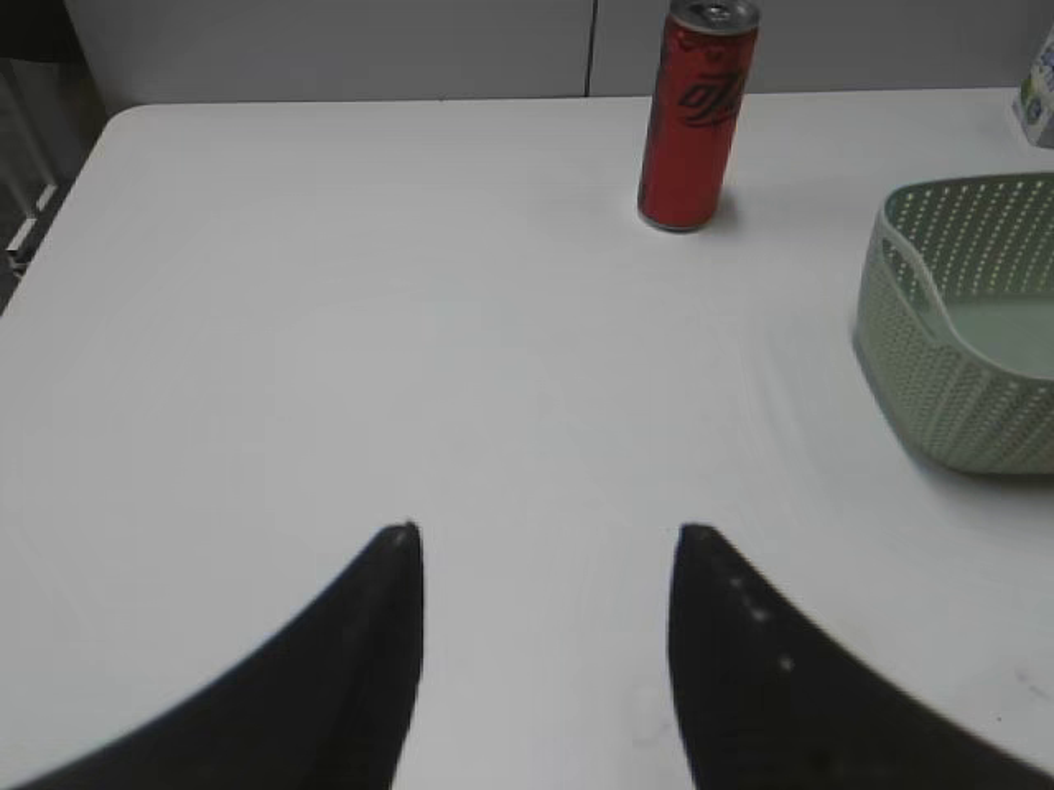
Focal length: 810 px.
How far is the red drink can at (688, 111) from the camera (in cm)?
49.8
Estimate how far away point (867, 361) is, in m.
0.471
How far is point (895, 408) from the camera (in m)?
0.432
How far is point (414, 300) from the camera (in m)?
0.500
